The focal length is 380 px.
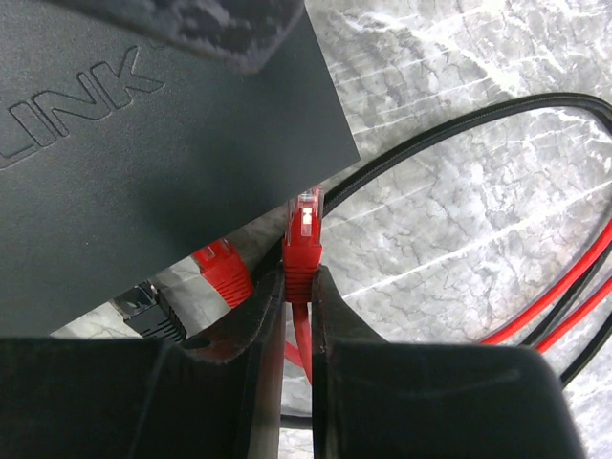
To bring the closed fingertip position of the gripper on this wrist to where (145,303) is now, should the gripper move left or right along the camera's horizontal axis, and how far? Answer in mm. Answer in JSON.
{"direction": "left", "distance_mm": 50}

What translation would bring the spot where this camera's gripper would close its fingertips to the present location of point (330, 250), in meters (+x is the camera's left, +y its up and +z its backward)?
(-0.013, 0.009, -0.011)

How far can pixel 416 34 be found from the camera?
0.433 ft

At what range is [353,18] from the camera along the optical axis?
0.12 meters

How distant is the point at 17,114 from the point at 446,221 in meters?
0.16

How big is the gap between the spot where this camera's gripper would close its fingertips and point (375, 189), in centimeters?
4.6

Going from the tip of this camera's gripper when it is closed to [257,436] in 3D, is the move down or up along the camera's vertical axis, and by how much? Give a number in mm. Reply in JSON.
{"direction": "down", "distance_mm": 19}

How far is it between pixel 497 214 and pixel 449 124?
0.06 metres

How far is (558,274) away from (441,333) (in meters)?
0.08

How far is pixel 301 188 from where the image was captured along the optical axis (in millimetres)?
115

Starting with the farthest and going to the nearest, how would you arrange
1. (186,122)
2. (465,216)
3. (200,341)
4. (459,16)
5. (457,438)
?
(465,216)
(459,16)
(186,122)
(200,341)
(457,438)

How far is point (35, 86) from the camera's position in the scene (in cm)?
8.3

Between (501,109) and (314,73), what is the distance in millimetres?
93

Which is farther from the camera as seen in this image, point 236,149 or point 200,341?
point 236,149

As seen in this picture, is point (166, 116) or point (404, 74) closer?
point (166, 116)

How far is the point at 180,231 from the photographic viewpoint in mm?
108

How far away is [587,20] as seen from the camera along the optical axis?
0.15 metres

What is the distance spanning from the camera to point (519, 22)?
143 mm

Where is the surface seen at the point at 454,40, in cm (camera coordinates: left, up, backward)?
(-5.2, 6.9, -13.8)

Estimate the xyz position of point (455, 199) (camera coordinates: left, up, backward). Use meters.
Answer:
(-0.065, 0.013, -0.171)

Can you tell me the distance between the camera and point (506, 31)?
0.468 ft

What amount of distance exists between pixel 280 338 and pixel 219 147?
0.175ft

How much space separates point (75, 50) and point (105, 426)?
83 mm

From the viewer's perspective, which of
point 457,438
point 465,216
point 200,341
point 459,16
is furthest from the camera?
point 465,216

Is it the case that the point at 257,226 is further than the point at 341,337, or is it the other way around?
the point at 257,226

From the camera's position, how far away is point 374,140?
0.14m

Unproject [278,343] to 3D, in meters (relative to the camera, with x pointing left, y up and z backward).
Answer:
(0.007, -0.023, -0.076)
